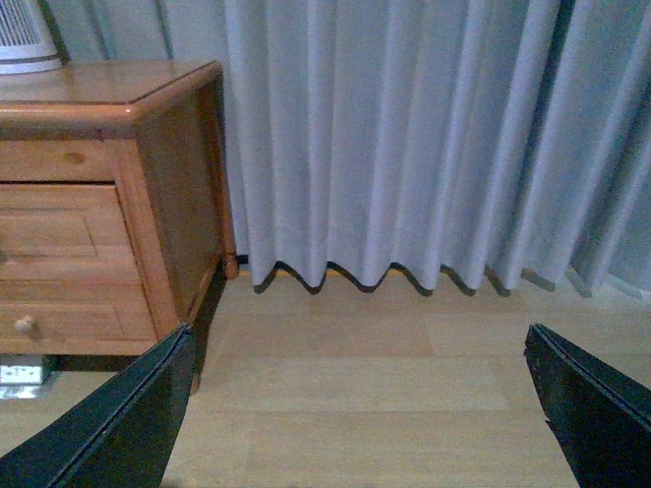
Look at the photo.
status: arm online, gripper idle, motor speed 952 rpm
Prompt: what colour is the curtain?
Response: pale blue-grey

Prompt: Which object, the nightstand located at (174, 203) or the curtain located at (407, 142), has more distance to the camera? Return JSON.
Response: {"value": "curtain"}

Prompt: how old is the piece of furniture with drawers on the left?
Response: i can't tell its age from a photo.

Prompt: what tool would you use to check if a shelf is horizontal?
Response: a spirit level

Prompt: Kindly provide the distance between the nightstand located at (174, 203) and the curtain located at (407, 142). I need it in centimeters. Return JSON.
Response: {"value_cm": 46.4}

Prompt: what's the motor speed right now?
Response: the motor speed is 952 rpm.

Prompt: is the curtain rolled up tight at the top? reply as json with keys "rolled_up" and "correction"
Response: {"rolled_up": false, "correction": "the curtain isn't rolled up, it hangs down in folds"}

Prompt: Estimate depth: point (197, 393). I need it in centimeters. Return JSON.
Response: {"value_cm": 72.3}

